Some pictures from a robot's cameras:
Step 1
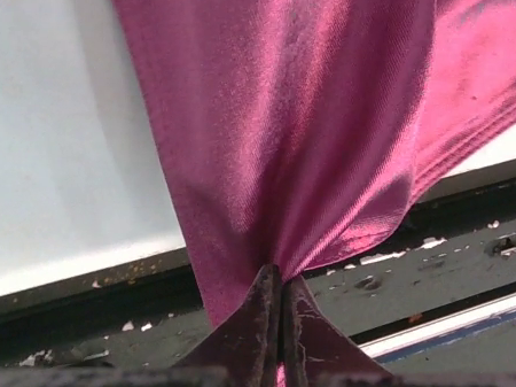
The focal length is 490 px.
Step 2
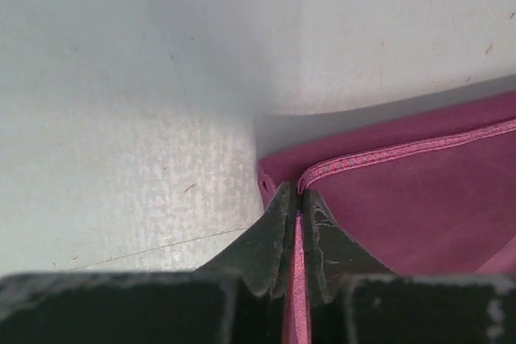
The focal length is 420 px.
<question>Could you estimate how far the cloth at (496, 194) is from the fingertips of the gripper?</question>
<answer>129 mm</answer>
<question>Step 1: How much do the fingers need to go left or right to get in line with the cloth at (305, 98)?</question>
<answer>right: 7 mm</answer>
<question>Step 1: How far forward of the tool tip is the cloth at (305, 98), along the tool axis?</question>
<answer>45 mm</answer>
